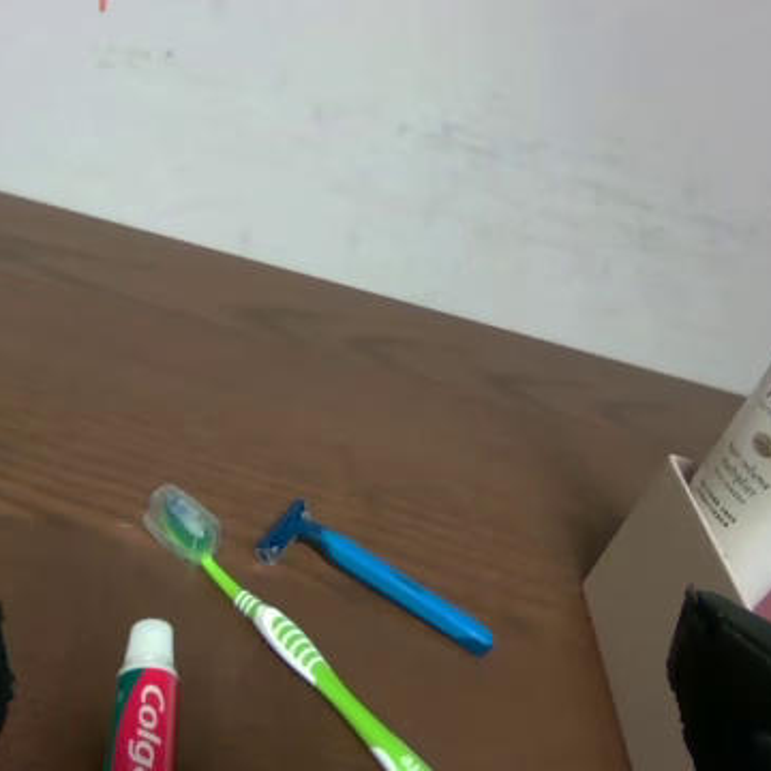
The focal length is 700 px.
To push the red toothpaste tube off the farther of the photo's left and right edges, which side of it do I poke, left or right?
A: right B: left
-> B: left
If you had to point to where the red toothpaste tube isn't, would you point left or right of centre?
A: right B: left
-> A: right
